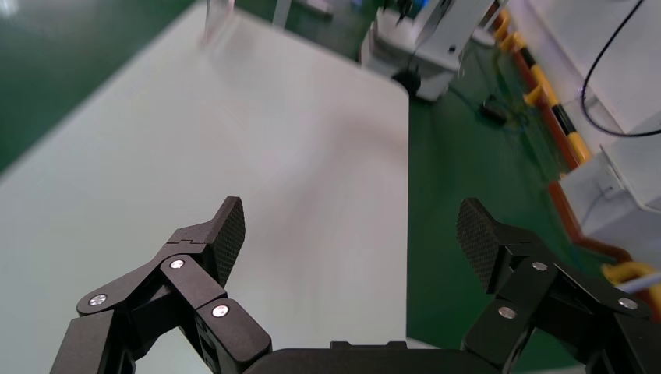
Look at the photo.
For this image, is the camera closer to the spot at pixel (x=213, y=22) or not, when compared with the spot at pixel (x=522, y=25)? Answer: Yes.
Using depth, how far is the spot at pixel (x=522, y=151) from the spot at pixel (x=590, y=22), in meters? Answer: About 0.99 m.
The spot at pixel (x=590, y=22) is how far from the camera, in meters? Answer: About 2.30 m.
